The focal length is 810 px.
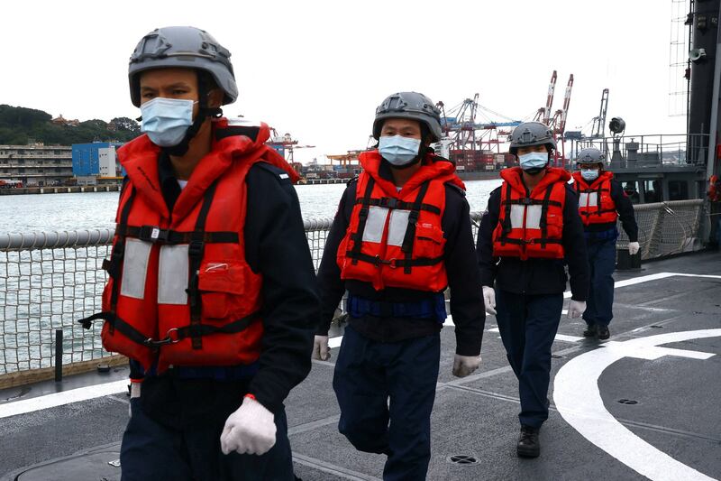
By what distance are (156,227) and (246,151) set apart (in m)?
0.38

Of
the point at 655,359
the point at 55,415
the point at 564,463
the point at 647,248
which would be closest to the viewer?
the point at 564,463

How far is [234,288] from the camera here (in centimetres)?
249

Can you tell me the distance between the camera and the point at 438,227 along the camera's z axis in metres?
3.98

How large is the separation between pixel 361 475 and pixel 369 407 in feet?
3.26

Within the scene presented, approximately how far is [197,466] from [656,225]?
16025mm

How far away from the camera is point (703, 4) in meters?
21.6

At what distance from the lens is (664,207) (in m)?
17.3

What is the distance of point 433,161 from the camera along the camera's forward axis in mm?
4203

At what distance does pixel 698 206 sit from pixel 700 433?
14503mm

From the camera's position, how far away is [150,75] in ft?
8.67

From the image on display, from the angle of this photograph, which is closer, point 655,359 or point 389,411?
point 389,411

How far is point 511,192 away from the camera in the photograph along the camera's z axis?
6074mm

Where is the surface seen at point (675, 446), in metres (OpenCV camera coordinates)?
(2.10, 1.37, 5.44)

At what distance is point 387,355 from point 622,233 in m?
13.6

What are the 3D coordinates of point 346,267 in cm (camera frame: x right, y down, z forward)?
(-7, 14, 409)

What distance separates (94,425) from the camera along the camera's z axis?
5.85m

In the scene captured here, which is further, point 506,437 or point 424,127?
point 506,437

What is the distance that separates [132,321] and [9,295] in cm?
2621

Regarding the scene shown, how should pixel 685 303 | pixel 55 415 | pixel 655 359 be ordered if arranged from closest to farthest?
pixel 55 415, pixel 655 359, pixel 685 303

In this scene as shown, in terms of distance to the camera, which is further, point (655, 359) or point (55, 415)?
point (655, 359)

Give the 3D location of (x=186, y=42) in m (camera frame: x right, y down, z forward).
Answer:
(-0.55, -0.62, 2.57)

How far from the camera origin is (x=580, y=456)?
5.27m
